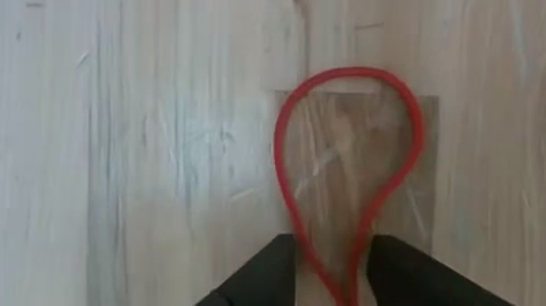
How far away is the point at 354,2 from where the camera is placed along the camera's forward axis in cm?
9.8

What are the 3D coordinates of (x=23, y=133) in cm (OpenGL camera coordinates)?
(-5.8, 0.4, -10.6)

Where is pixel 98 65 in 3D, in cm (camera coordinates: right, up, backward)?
(-4.0, 2.0, -10.4)

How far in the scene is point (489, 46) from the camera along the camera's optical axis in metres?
0.095

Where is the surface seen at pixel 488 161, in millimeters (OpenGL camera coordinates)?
(48, -2, -96)

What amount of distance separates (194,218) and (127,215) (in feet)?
0.051

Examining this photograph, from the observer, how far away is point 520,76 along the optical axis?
0.095m

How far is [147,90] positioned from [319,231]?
0.167 ft

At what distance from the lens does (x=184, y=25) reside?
10.2 centimetres

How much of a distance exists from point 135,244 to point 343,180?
0.166 ft

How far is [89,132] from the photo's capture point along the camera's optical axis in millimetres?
105

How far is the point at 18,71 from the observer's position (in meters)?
0.106

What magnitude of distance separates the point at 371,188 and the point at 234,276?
0.038 m

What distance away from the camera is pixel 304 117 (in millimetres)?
100

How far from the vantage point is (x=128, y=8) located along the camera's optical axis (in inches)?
4.05

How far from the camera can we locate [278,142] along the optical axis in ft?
0.328

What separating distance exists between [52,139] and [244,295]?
64 mm

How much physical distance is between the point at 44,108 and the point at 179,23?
0.122 ft
